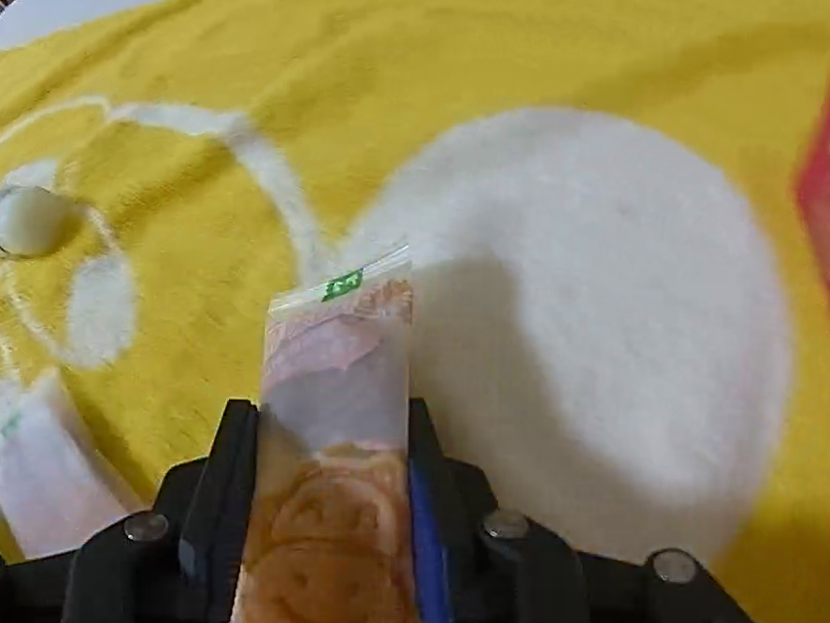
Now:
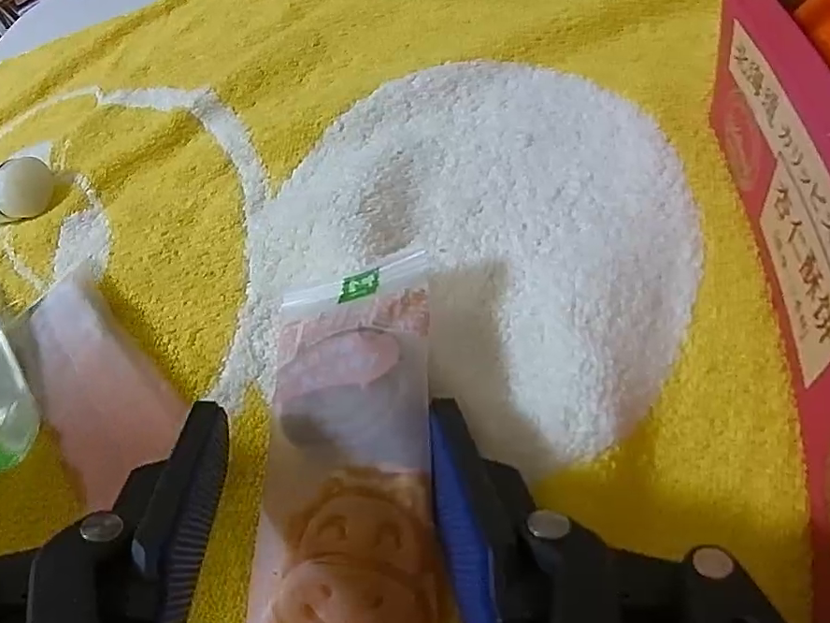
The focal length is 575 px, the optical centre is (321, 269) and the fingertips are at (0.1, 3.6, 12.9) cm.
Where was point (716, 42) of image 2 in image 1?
[813, 117]
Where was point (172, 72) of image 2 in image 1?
[195, 87]
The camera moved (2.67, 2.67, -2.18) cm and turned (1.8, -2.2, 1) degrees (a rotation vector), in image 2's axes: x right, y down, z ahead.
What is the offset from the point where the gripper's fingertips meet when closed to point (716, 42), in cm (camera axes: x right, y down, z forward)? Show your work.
Match in image 1: (813, 117)
Lens distortion: too large to triangulate
Depth ≈ 16.5 cm
Right of the camera ≈ 14.8 cm
Down from the camera ≈ -8.5 cm
From the fingertips = (right, down, depth) − fingertips = (14.8, -8.5, 16.5) − (0.1, 3.6, 12.9) = (14.7, -12.1, 3.6) cm
If I closed now, would that point be between the fingertips? no
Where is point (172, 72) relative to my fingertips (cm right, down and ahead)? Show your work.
Match in image 1: (195, 87)
Lens distortion: too large to triangulate
Depth ≈ 27.9 cm
Right of the camera ≈ -7.8 cm
Down from the camera ≈ -10.2 cm
From the fingertips = (right, down, depth) − fingertips = (-7.8, -10.2, 27.9) − (0.1, 3.6, 12.9) = (-7.9, -13.8, 15.0) cm
If I closed now, would that point be between the fingertips? no
